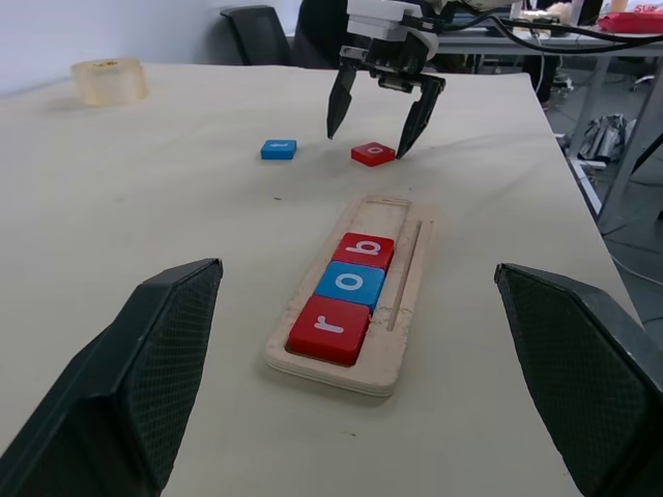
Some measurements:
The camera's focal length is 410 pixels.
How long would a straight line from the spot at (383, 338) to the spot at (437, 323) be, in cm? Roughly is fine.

3 cm

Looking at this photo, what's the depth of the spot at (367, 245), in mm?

229 mm

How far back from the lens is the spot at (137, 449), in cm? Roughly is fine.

6 cm

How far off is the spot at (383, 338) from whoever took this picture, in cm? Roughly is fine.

18 cm

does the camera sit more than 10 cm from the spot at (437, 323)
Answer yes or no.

Yes

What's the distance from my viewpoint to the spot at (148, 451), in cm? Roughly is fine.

6 cm

